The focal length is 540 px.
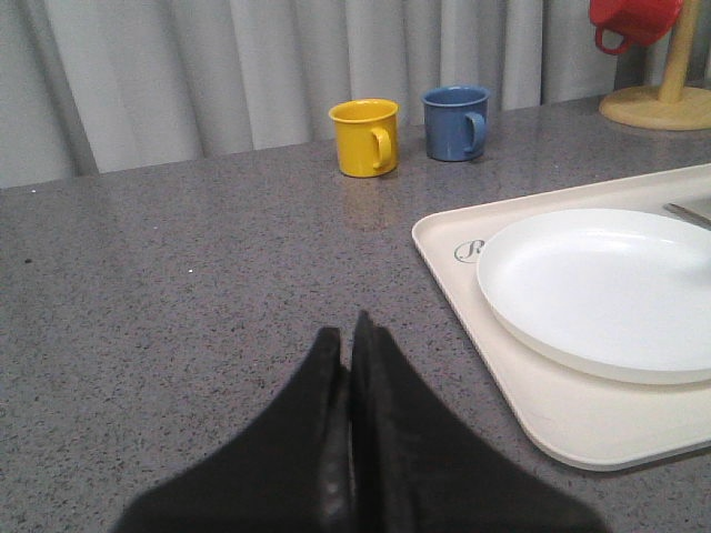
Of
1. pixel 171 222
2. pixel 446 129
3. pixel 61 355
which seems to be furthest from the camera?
pixel 446 129

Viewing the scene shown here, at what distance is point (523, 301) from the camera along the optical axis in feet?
1.25

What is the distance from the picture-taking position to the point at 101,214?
1.937 ft

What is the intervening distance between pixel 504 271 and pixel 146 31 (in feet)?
1.62

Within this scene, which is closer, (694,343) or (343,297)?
(694,343)

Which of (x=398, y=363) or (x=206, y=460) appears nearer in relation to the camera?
(x=206, y=460)

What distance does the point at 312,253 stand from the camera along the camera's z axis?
0.47m

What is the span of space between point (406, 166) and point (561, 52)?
304mm

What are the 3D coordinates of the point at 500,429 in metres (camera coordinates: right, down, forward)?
(0.077, 0.101, 0.294)

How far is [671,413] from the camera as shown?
0.29 metres

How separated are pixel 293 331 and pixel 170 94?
0.42 metres

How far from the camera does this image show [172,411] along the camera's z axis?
329 mm

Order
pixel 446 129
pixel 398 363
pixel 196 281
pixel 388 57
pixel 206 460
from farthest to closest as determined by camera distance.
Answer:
1. pixel 388 57
2. pixel 446 129
3. pixel 196 281
4. pixel 398 363
5. pixel 206 460

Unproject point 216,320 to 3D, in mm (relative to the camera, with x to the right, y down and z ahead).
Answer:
(-104, 58, 402)

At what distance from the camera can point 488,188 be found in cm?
55.6

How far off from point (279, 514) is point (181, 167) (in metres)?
0.69

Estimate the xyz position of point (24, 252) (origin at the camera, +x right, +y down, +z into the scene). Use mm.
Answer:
(-319, 10, 529)

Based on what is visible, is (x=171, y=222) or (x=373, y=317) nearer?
(x=373, y=317)

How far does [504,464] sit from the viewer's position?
0.225 ft

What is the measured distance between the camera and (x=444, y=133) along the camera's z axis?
61.0cm

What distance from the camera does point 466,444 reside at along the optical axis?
0.241 feet

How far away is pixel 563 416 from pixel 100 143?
2.030 feet

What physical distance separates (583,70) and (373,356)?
77.4 centimetres
